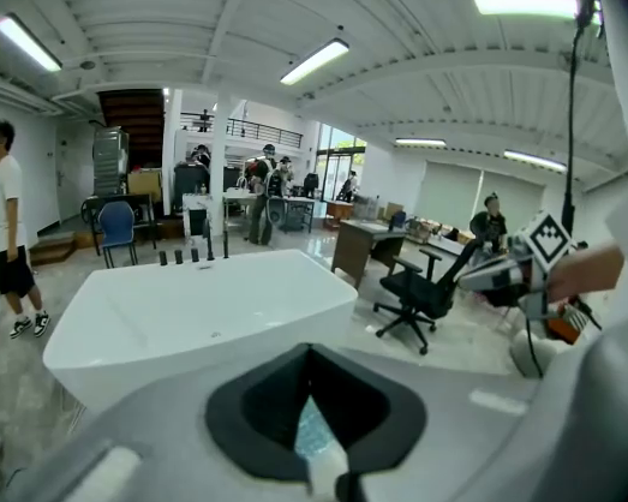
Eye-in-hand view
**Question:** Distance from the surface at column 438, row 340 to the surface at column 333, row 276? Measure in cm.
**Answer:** Around 134.2cm.

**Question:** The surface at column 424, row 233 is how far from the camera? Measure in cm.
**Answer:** Depth: 526.9cm.

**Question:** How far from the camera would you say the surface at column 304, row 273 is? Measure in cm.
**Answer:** 133.8cm or so.

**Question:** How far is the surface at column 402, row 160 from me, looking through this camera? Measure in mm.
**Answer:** I'd estimate 5735mm.

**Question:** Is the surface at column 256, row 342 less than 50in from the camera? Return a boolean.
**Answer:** True

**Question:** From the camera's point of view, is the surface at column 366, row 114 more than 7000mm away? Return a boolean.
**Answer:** False

